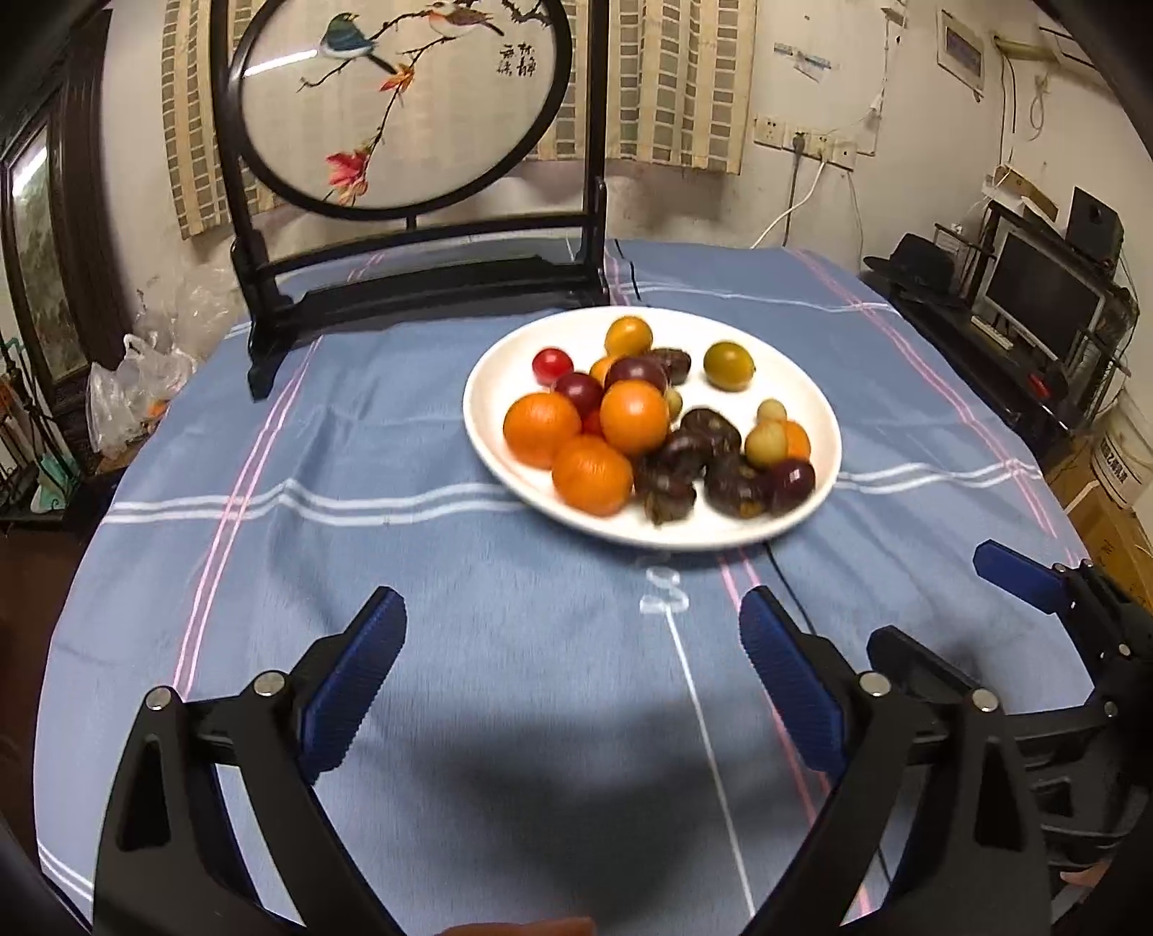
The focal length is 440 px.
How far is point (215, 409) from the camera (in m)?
0.318
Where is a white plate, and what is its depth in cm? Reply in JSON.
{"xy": [502, 375], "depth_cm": 31.6}
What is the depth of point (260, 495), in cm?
25.4
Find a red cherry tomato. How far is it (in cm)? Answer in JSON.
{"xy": [550, 362], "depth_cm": 31.7}
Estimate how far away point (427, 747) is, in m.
0.160
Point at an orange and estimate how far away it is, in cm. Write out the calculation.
Location: (542, 420)
Endpoints: (514, 455), (564, 397)
Size in pixels = sqrt((564 - 514)**2 + (455 - 397)**2) = 77 px
Actual size ~ 4.3 cm
Depth = focal length * actual size / size in pixels = 440 * 4.3 / 77 = 24.6 cm
